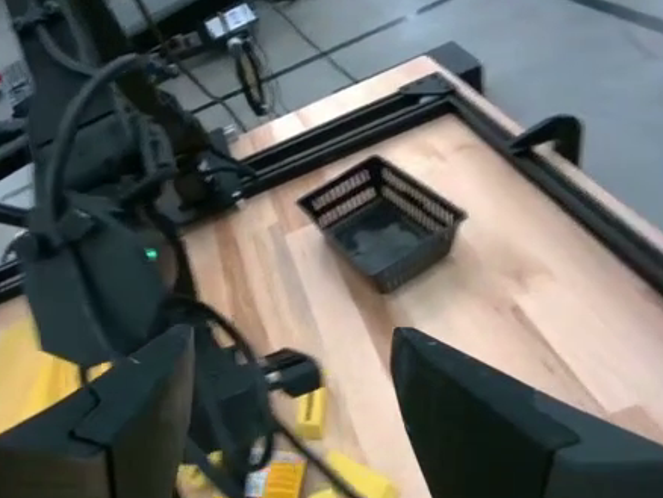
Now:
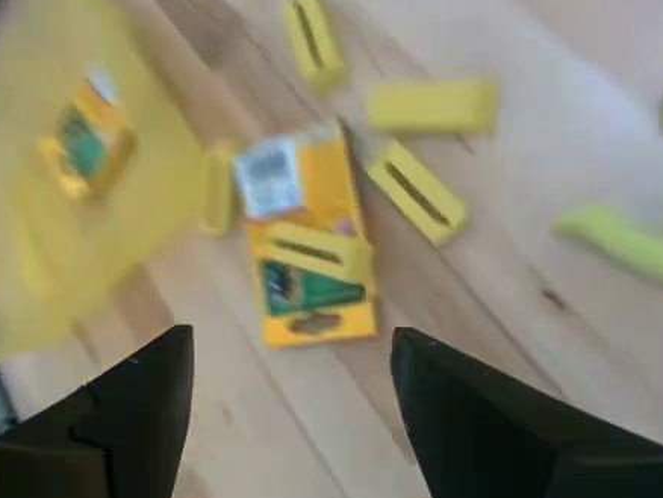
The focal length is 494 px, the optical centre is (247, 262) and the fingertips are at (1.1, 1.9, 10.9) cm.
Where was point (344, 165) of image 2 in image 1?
[295, 486]
